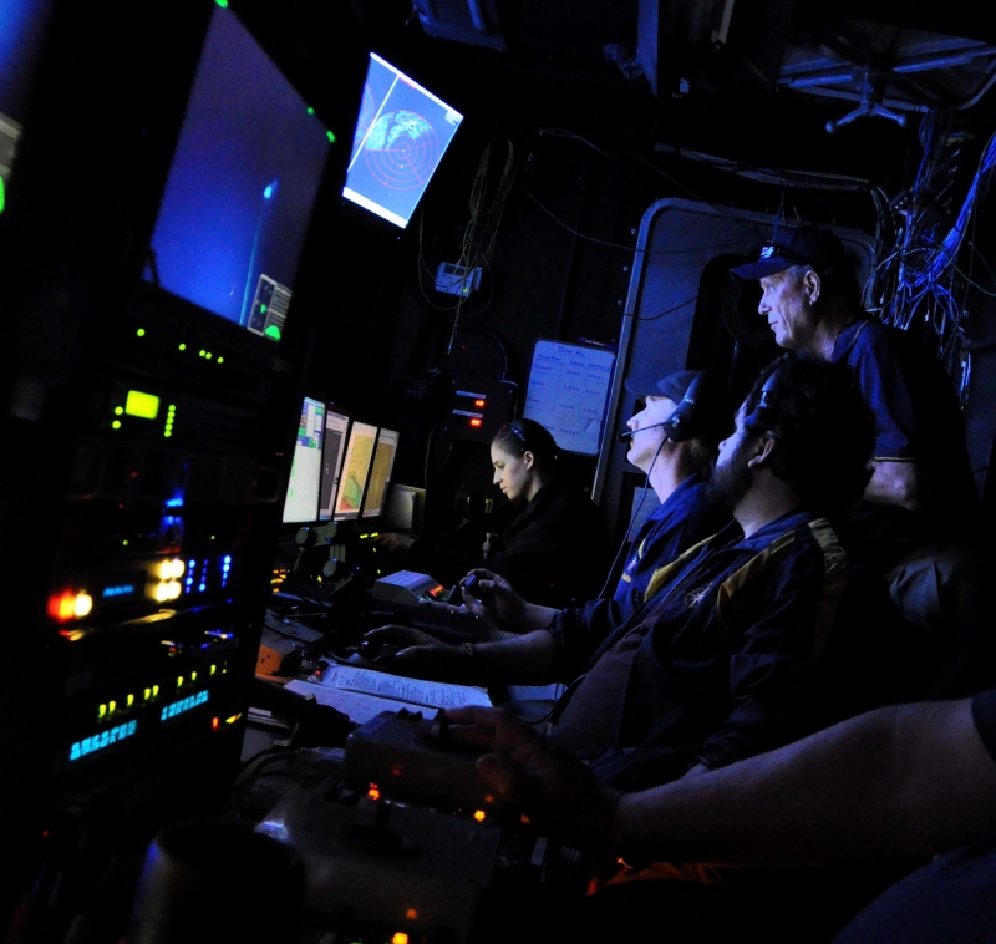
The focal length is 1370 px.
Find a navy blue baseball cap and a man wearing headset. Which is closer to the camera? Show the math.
Navy blue baseball cap: at (797, 253), depth: about 300.6 cm
Man wearing headset: at (711, 607), depth: about 214.1 cm
Compare the depths: 214.1 < 300.6
Closer to the camera: man wearing headset
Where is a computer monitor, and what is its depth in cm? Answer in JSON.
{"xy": [396, 142], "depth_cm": 386.8}
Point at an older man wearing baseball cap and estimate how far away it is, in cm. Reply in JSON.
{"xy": [906, 424], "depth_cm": 265.0}
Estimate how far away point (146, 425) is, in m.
1.63
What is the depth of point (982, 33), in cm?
307.5
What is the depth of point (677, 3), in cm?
307.1
